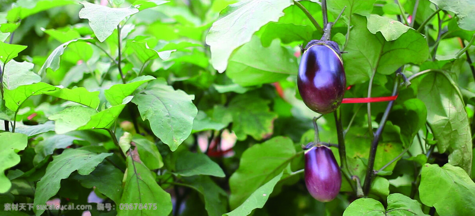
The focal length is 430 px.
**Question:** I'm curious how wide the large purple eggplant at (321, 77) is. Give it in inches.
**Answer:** My estimate is 3.0in.

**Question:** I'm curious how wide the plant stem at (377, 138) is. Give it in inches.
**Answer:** My estimate is 0.4in.

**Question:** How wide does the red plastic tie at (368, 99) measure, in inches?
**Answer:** About 0.3in.

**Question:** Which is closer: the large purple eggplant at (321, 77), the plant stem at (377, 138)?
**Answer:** It looks like the large purple eggplant is nearer.

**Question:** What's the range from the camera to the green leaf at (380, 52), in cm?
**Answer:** I'd say 78.6cm.

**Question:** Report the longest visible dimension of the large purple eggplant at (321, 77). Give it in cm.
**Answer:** It comes to about 11.5cm.

